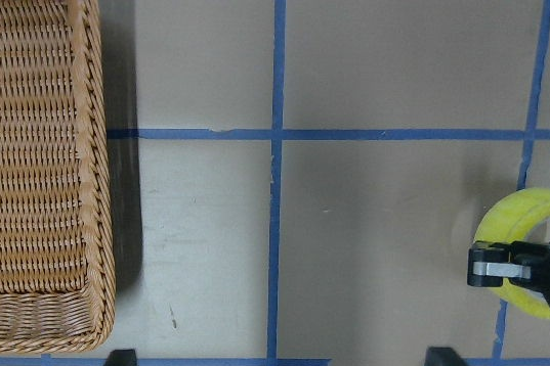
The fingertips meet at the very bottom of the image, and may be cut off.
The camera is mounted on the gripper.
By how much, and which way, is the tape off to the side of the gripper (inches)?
Right by 8.2 inches
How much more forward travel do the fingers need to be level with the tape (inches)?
Approx. 10.4 inches
